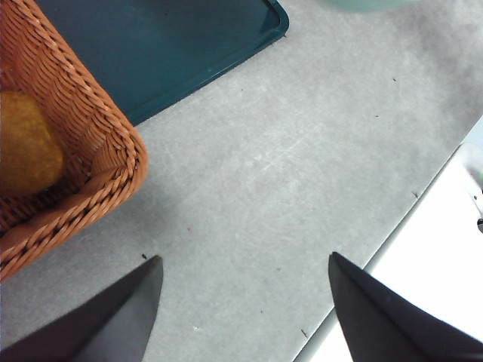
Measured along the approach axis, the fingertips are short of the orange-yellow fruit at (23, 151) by 0.11m.
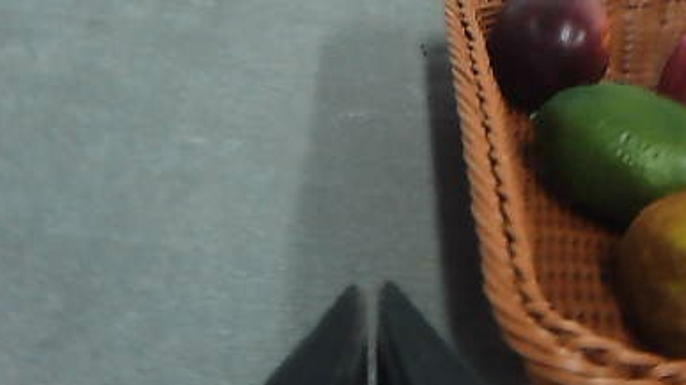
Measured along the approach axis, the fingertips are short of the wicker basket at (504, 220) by 0.12m.
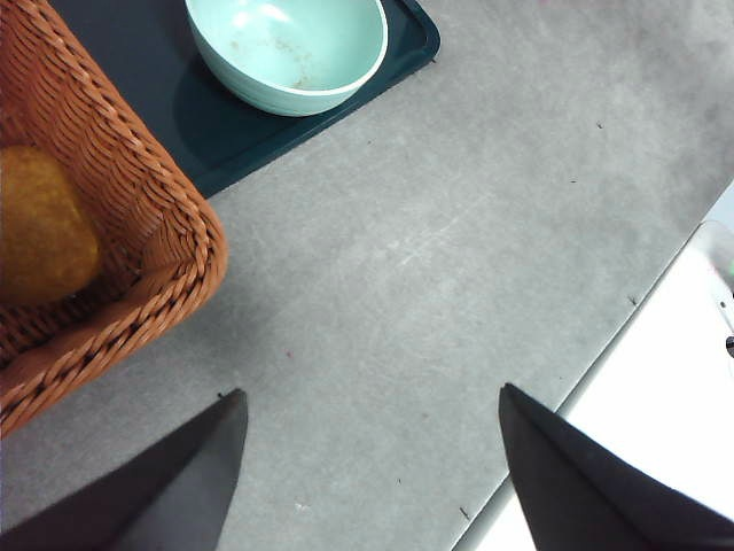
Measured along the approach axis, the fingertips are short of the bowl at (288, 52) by 0.29m.
